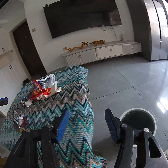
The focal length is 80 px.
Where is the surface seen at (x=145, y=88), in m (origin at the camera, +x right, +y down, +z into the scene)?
(0.810, 0.038, 0.814)

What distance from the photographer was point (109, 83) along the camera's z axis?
106.6 centimetres

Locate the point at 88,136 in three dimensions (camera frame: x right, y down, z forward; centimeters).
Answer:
(1.2, 15.0, 19.1)

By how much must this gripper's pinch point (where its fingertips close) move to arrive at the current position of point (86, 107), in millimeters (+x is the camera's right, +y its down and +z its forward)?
(3, 39, 151)

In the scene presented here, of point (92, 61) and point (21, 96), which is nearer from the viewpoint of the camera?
point (21, 96)

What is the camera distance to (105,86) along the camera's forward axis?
1.052 metres

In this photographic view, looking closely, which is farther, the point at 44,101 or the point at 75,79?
the point at 75,79

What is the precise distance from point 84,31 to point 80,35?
0.118 m

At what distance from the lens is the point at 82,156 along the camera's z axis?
13.8cm

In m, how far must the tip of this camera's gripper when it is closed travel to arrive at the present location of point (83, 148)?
0.126

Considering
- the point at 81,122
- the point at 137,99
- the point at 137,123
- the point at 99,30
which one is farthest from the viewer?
the point at 99,30

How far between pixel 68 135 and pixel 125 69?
138.8cm

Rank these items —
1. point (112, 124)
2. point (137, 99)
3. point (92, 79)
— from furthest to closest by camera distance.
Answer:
point (92, 79) > point (137, 99) > point (112, 124)

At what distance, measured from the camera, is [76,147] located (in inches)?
6.31

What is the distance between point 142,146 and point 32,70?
9.970 feet

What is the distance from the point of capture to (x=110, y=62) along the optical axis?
5.400ft

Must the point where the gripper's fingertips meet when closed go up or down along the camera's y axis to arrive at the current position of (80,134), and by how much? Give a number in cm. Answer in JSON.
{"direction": "down", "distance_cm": 9.6}

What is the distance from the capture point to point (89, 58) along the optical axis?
4.999ft

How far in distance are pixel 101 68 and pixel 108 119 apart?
1.449m

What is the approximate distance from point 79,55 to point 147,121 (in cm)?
145.6

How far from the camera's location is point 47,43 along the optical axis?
147.6cm

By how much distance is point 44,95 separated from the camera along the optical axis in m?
0.358

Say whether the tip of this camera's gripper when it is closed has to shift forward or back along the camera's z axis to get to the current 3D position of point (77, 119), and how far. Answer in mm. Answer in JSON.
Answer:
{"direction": "forward", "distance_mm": 110}

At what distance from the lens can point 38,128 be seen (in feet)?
0.761

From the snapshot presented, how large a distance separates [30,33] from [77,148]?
215.2 cm

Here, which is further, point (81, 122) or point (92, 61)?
point (92, 61)

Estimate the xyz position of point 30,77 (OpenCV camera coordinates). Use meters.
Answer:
(-1.976, -0.282, 2.444)
